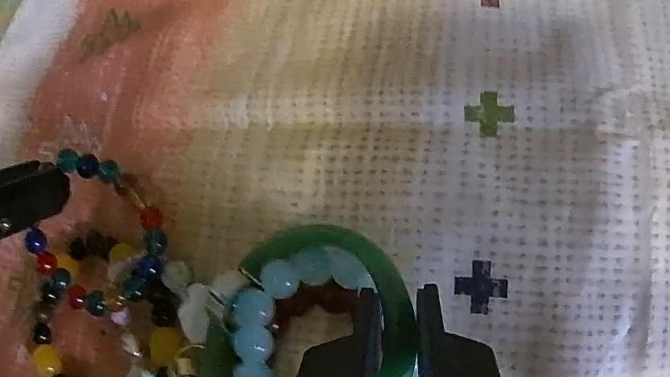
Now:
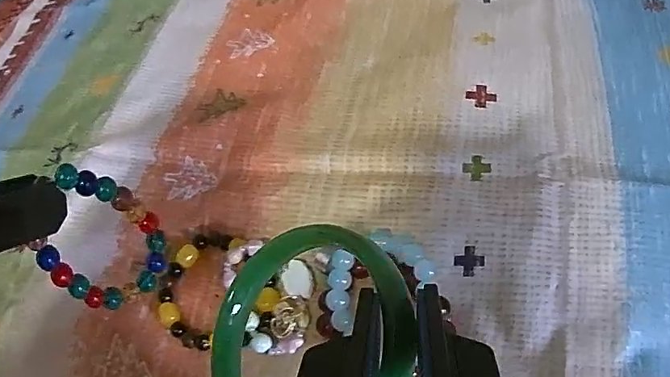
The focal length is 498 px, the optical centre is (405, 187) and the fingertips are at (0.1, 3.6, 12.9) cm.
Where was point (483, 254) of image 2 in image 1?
[507, 277]
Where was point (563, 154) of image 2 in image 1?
[632, 88]
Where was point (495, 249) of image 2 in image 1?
[527, 269]
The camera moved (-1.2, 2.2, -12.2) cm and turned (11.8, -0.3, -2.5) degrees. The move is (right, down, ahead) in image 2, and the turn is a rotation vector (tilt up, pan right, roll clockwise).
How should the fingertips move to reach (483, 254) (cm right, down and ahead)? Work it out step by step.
Match in image 1: (507, 277)
Lens distortion: small
Without the rotation = (507, 277) rotated by (-11.8, 0.3, 2.5) degrees = (510, 394)
Shift in y = 394 - 254 = 140 px
Pixels from centre = 394 - 187 = 207 px
Depth = (focal length * move down - pixels from centre * move ahead) / shift = (498 * 2.2 - 207 * (-12.2)) / 140 = (1095.6 - (-2525.4)) / 140 = 3621 / 140 = 25.9 cm
Right of the camera = (x - centre x) * depth / focal length = (483 - 405) * 25.9 / 498 = 4.1 cm
Down from the camera = (y - centre y) * depth / focal length = (254 - 187) * 25.9 / 498 = 3.5 cm
Offset = (right, down, depth) - fingertips = (4.1, 3.5, 25.9) - (0.1, 3.6, 12.9) = (4.0, -0.1, 13.0) cm
If I closed now, would that point be between the fingertips? no
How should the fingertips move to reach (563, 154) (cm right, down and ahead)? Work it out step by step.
Match in image 1: (632, 88)
Lens distortion: too large to triangulate
Estimated depth ≈ 28.8 cm
Right of the camera ≈ 9.5 cm
Down from the camera ≈ -2.0 cm
Offset = (right, down, depth) - fingertips = (9.5, -2.0, 28.8) - (0.1, 3.6, 12.9) = (9.4, -5.6, 15.9) cm
If I closed now, would that point be between the fingertips? no
